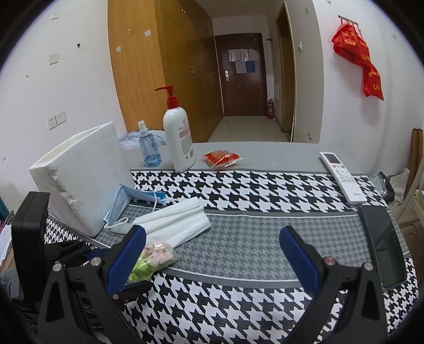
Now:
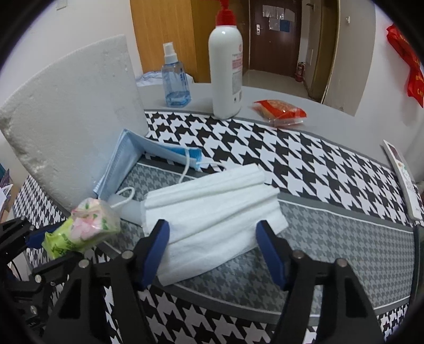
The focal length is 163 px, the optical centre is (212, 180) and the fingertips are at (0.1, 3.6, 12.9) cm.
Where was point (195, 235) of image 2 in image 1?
[158, 233]
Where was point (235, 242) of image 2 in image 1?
[179, 235]
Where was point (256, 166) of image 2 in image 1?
[197, 198]
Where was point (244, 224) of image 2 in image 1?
[184, 226]
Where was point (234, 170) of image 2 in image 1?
[183, 201]
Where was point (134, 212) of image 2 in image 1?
[127, 228]
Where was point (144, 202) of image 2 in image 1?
[132, 222]
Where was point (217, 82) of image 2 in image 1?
[172, 149]
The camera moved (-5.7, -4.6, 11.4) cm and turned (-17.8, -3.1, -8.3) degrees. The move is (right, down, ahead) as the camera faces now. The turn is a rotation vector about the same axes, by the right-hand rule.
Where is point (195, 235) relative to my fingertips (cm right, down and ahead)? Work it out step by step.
Same point in image 1: (158, 233)
Lens distortion: too large to triangulate
Depth ≈ 11.8 cm
Right of the camera ≈ -1.3 cm
Down from the camera ≈ 4.2 cm
From the fingertips = (right, down, depth) - fingertips = (-1.3, 4.2, 11.8) - (0.1, 3.6, 12.9) = (-1.4, 0.6, -1.1) cm
If I closed now, would that point be between the fingertips? yes
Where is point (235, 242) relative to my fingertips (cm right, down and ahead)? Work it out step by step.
Same point in image 1: (179, 235)
Lens distortion: small
With the camera's turn undone = (179, 235) rotated by (17.8, 3.1, 8.3) degrees = (186, 178)
Shift in y = 178 - 242 = -64 px
Pixels from centre = 178 - 180 = -2 px
Depth = (focal length × move down - pixels from centre × move ahead) / shift = (163 × (-4.6) - (-2) × 11.4) / (-64) = (-749.8 - (-22.8)) / (-64) = -727 / (-64) = 11.4 cm
Right of the camera ≈ 1.7 cm
Down from the camera ≈ 4.6 cm
From the fingertips = (right, down, depth) - fingertips = (1.7, 4.6, 11.4) - (0.1, 3.6, 12.9) = (1.6, 1.0, -1.5) cm
If I closed now, would that point be between the fingertips? yes
